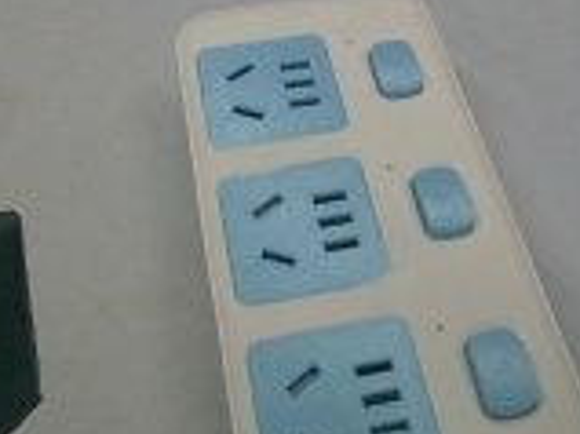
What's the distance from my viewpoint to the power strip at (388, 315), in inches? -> Roughly 6.5in
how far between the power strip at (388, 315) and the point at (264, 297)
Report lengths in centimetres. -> Roughly 2.6cm
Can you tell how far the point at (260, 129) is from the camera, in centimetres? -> Roughly 19.4cm
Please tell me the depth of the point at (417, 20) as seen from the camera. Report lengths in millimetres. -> Roughly 212mm
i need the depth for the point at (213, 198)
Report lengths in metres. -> Roughly 0.184m
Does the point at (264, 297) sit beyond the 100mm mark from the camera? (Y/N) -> Y
